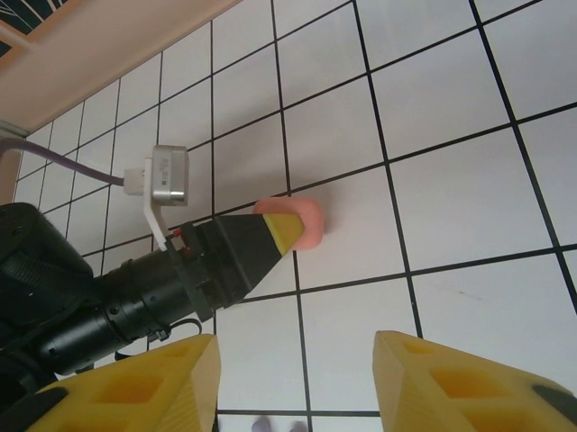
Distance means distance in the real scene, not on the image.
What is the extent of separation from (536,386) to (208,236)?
0.690 feet

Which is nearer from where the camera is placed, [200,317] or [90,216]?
[200,317]

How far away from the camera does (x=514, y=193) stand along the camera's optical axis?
0.259 metres

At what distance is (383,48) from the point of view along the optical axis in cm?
34.7

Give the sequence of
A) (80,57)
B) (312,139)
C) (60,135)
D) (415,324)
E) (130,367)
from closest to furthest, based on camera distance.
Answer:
(130,367)
(415,324)
(312,139)
(80,57)
(60,135)

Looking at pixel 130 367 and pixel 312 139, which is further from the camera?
pixel 312 139

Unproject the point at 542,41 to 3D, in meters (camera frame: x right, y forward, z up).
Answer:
(0.198, 0.276, 0.139)

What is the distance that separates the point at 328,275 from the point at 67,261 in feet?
0.654

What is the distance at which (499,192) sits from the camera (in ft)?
0.865

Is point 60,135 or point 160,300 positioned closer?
point 160,300

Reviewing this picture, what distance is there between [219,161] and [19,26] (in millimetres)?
409

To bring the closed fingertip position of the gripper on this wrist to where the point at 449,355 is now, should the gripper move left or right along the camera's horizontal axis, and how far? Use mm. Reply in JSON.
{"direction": "right", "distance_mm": 32}

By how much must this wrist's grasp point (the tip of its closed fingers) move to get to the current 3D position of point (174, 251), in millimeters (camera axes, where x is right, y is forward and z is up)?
(-72, 127, 15)

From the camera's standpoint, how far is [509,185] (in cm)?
26.2

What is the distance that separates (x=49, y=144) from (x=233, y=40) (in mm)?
440

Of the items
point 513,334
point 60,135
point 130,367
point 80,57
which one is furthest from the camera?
point 60,135

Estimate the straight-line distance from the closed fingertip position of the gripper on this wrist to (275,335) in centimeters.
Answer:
24.5

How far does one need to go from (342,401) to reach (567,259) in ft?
0.628

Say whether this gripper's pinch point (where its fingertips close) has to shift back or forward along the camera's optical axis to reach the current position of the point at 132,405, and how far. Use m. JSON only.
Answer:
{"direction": "back", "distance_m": 0.034}

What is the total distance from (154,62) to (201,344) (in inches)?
22.69

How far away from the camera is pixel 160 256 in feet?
0.783

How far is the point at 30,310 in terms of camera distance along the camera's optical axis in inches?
8.11

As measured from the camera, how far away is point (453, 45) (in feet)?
1.024

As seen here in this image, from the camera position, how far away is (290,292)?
33.0 centimetres

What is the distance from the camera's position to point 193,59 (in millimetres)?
502

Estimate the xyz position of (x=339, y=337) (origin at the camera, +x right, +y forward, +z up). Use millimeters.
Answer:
(43, 296, -98)

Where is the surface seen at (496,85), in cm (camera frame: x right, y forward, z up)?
(16.8, 28.5, 10.9)
